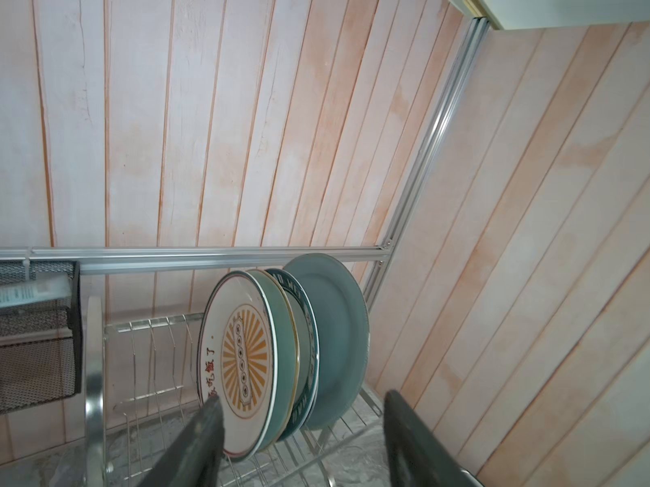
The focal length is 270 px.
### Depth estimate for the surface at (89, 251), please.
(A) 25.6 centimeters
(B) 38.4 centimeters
(B) 38.4 centimeters

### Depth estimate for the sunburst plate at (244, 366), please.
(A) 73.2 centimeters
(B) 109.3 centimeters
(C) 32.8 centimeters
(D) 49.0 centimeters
(C) 32.8 centimeters

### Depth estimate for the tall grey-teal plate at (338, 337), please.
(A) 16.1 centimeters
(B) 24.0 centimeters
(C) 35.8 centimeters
(C) 35.8 centimeters

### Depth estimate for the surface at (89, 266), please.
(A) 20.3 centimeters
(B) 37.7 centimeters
(B) 37.7 centimeters

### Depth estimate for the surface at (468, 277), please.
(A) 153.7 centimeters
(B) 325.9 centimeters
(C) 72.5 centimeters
(C) 72.5 centimeters

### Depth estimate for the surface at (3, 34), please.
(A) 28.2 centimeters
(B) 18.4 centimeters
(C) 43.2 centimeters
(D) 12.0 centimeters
(A) 28.2 centimeters

